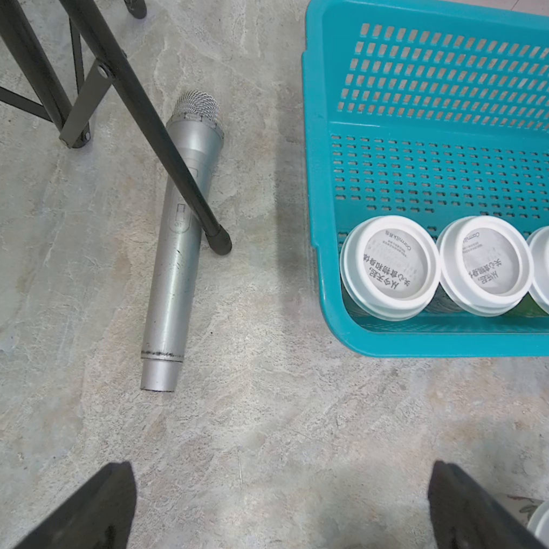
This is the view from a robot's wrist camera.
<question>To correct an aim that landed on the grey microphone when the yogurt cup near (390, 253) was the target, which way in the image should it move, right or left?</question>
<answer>Right</answer>
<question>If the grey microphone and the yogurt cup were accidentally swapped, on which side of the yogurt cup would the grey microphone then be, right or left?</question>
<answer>Right</answer>
